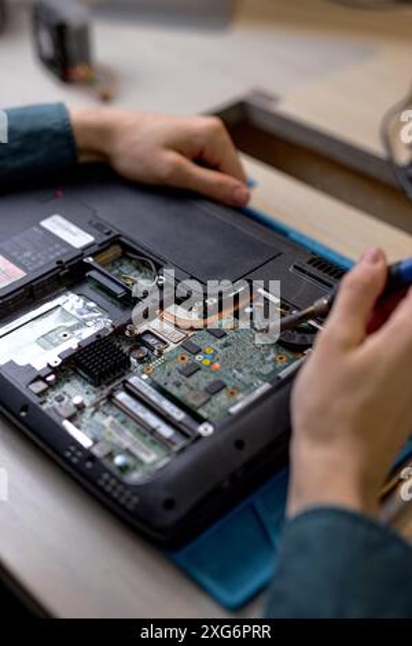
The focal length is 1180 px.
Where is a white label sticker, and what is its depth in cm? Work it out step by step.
Location: (67, 231)
Edge pixels: (41, 220), (91, 242)
Span in pixels = sqrt((91 - 41)^2 + (242 - 220)^2) = 55 px
Physical span: about 4.3 cm
Distance from the camera = focal length * physical span / span in pixels = 1180 * 4.3 / 55 = 92.3 cm
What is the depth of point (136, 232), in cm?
93.7
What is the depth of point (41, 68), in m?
1.241
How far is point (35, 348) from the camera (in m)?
0.851
